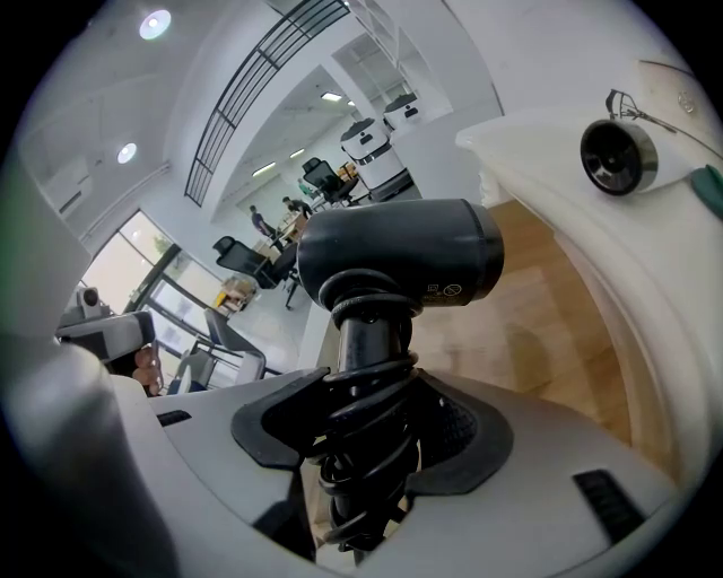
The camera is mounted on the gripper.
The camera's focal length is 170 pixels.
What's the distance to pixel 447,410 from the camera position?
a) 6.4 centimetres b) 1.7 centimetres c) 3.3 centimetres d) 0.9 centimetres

a)

